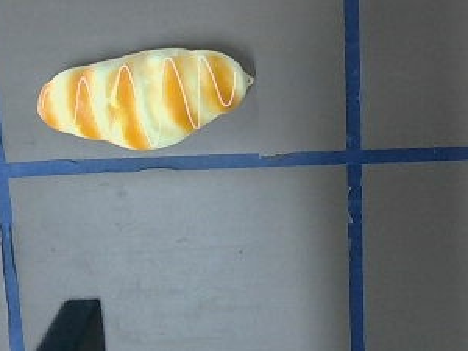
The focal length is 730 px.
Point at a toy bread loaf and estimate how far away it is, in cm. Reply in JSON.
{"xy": [147, 97], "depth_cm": 44.8}
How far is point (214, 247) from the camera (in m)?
0.51
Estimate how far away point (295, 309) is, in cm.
51.3
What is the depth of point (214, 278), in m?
0.51
